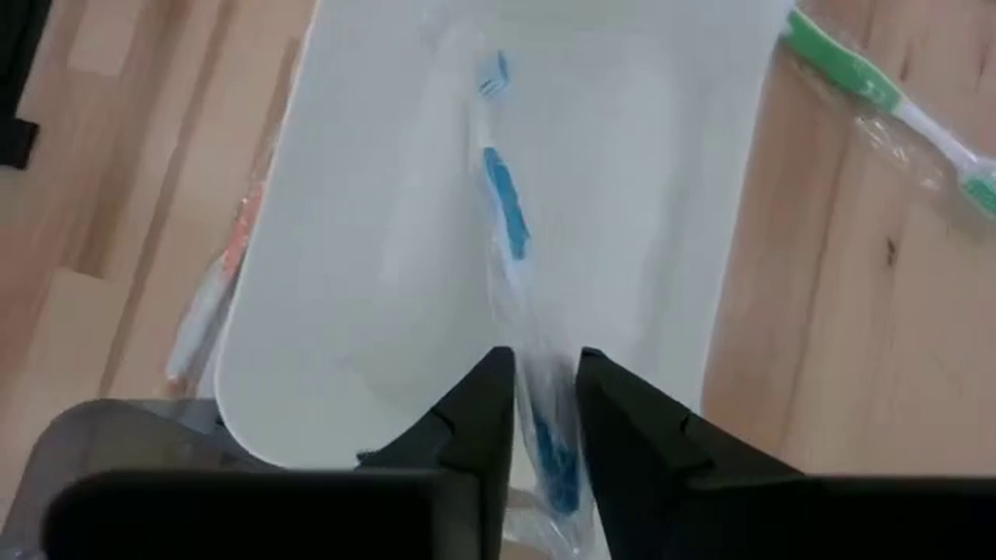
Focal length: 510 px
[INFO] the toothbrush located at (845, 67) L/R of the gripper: right
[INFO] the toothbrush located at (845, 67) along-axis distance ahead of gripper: 12.4cm
